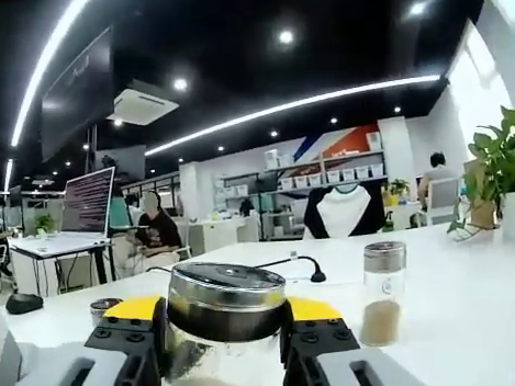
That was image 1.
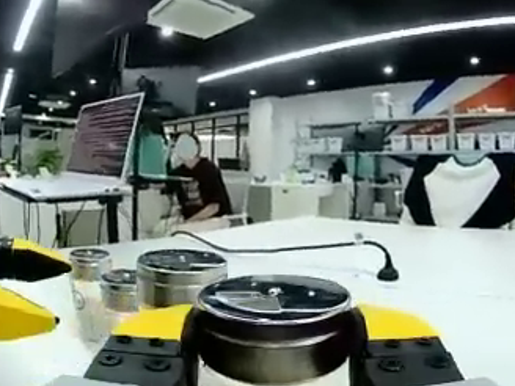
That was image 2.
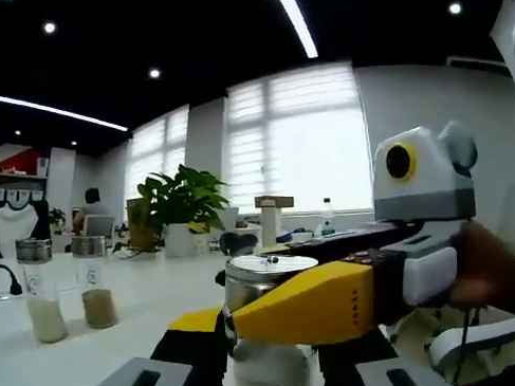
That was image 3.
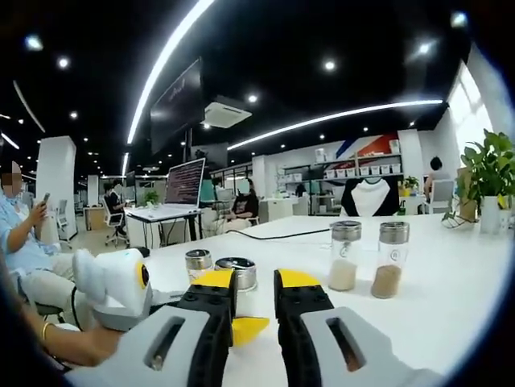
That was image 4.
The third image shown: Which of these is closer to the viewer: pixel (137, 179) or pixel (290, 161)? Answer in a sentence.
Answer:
Looking at pixel (137, 179) and pixel (290, 161), what sits nearer the lens is pixel (290, 161).
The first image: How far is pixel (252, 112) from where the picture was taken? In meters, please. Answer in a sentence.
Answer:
The photo places pixel (252, 112) at a depth of 4.20 m.
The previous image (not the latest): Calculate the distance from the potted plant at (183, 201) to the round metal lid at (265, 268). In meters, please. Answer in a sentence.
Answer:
The real-world distance between the potted plant at (183, 201) and the round metal lid at (265, 268) is approximately 0.77 m.
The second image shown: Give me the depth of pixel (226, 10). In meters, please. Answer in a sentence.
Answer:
Relative to the camera, pixel (226, 10) sits at a depth of 2.97 m.
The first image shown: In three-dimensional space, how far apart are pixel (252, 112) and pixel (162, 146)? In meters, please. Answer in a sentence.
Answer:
Measured point to point, pixel (252, 112) and pixel (162, 146) are 2.21 m apart.
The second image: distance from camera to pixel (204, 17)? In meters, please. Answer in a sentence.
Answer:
Pixel (204, 17) lies at roughly 3.14 m from the camera.
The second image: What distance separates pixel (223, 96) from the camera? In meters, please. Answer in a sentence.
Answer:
Measured from the camera, pixel (223, 96) is 5.84 m away.
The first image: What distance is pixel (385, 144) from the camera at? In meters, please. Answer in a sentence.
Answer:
Seen from the camera, pixel (385, 144) lies at a depth of 4.43 m.
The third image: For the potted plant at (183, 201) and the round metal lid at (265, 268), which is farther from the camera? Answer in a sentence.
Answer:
Between the potted plant at (183, 201) and the round metal lid at (265, 268), the one lying at greater depth is the potted plant.
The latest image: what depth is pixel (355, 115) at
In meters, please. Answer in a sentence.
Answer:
The camera is separated from pixel (355, 115) by 3.70 m.
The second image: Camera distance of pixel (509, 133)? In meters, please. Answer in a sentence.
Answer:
Along the camera's viewing axis, pixel (509, 133) is 3.64 m out.
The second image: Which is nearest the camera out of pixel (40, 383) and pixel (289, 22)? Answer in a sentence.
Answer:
Between pixel (40, 383) and pixel (289, 22), the one more in the foreground is pixel (40, 383).
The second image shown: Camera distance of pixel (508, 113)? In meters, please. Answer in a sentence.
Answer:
The range from the camera to pixel (508, 113) is 3.68 m.
